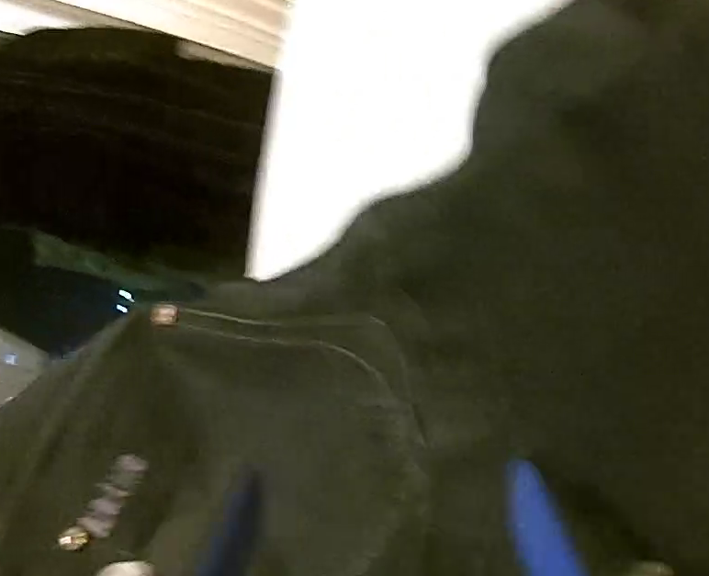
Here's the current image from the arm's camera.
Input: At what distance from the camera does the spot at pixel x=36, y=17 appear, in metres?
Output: 1.203 m
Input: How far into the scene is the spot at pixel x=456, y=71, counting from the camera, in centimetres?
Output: 30.2 cm
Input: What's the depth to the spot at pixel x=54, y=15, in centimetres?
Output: 121.3 cm
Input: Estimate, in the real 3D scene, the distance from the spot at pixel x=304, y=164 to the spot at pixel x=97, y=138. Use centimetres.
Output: 65.0 cm
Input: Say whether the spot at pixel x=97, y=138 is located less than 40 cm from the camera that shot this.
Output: no
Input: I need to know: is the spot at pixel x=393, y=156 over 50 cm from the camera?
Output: no
